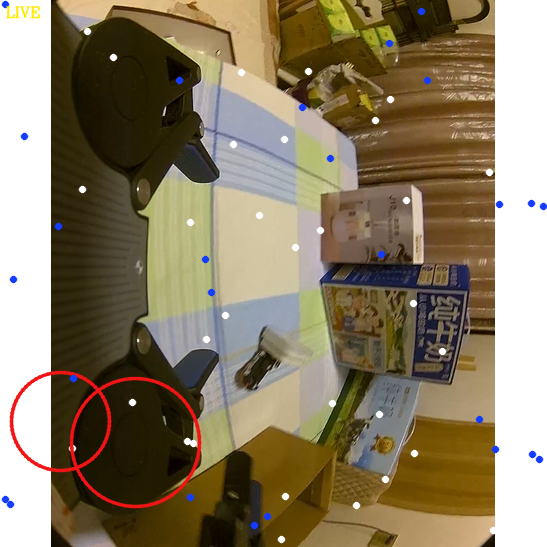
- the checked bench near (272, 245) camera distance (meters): 0.38
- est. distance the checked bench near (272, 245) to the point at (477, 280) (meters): 1.29
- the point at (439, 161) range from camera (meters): 1.12
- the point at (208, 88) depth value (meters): 0.27
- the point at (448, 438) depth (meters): 0.50
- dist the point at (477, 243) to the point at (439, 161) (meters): 0.50
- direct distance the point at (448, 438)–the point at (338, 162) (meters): 0.84
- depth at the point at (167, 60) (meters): 0.06
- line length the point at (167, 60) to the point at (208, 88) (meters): 0.27
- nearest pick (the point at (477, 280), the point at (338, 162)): point at (338, 162)
